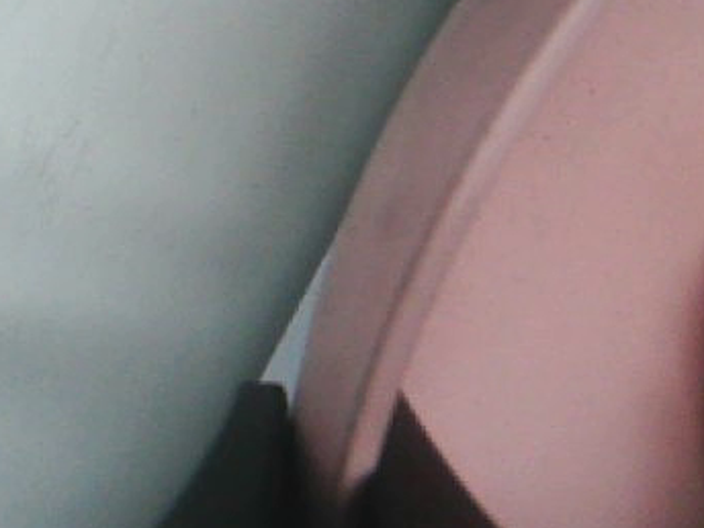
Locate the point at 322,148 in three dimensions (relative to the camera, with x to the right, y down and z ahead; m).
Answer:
(-0.006, -0.025, 0.220)

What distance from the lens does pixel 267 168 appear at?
0.697 feet

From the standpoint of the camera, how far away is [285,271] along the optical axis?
0.740 ft

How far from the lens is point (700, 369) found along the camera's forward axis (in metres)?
0.14

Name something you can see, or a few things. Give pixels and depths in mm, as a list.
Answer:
- pink plate [572, 209]: 120 mm

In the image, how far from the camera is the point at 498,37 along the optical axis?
0.09 meters

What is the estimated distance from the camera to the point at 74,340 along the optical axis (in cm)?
19.9

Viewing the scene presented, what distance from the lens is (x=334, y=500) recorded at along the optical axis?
94 mm

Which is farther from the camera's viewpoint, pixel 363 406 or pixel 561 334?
pixel 561 334

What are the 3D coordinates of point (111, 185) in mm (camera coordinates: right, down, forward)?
(-46, -15, 191)

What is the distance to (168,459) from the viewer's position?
223mm

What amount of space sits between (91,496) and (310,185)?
7.9cm

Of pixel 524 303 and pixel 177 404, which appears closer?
pixel 524 303

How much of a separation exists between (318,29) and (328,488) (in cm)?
13.2

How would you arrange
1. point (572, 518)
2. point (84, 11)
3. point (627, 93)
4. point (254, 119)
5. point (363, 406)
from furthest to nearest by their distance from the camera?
point (254, 119) → point (84, 11) → point (572, 518) → point (627, 93) → point (363, 406)

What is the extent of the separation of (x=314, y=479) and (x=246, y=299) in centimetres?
12.5

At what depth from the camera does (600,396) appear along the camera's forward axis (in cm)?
13.4

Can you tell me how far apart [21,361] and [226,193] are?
0.169 feet
